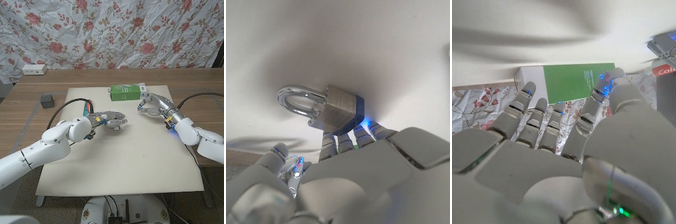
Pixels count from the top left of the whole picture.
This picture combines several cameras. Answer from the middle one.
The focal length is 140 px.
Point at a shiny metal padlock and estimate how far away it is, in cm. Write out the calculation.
Location: (324, 108)
Edge pixels: (279, 90), (361, 121)
Span in the image = sqrt((361 - 279)^2 + (121 - 90)^2) = 88 px
True span: about 7.0 cm
Depth = focal length * true span / span in the image = 140 * 7.0 / 88 = 11.1 cm
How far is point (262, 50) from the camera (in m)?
0.083
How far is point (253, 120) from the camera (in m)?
0.176
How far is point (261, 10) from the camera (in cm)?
6.5
